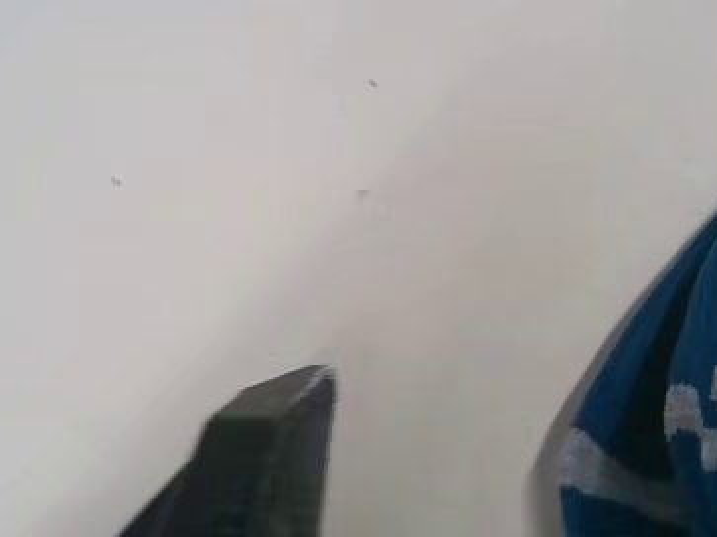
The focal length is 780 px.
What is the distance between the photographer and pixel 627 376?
12.1cm

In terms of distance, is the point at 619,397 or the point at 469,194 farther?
the point at 469,194

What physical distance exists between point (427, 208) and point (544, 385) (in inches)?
1.58

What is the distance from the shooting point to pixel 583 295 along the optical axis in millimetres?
137

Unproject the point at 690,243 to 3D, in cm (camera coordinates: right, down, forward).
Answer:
(6.3, -0.5, 14.4)

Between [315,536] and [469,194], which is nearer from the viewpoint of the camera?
[315,536]

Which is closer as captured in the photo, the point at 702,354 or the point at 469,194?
the point at 702,354

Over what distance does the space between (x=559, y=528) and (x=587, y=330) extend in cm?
3.5

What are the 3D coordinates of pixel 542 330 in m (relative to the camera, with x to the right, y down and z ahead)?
(0.032, 0.011, 0.132)

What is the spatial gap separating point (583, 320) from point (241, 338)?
5.8 cm

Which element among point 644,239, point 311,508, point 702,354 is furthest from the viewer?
point 644,239

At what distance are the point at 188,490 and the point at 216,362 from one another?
5.9 cm

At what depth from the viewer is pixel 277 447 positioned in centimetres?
7.2

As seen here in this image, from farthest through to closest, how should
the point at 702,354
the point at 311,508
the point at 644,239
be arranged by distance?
the point at 644,239 → the point at 702,354 → the point at 311,508

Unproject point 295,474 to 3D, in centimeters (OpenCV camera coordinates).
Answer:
(-0.6, 2.0, 7.7)

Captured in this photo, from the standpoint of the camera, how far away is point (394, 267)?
138mm

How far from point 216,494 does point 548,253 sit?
9.0 cm

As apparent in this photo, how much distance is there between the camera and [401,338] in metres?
0.130

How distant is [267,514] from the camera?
69mm

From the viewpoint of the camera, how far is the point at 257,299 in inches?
5.24

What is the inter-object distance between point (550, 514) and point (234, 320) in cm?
5.9

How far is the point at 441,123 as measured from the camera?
15.7 centimetres

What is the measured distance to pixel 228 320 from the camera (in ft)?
0.429
